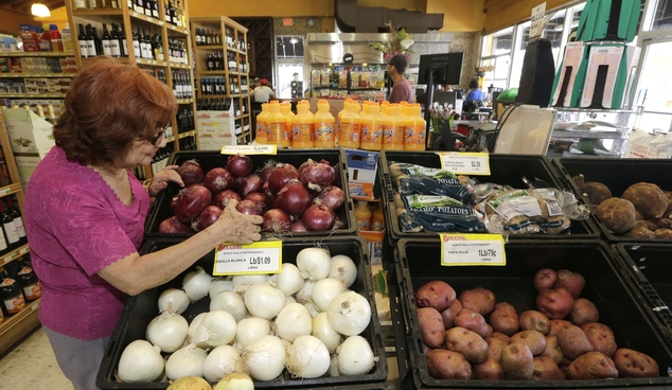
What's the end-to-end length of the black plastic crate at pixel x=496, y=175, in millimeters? approximately 608mm
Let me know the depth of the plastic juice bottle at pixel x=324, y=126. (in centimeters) approximately 161.5cm
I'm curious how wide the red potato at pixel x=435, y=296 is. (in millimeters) approximately 64mm
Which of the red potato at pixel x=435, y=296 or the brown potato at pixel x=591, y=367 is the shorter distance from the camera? the brown potato
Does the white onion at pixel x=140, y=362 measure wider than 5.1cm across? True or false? true
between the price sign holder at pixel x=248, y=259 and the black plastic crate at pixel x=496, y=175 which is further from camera the black plastic crate
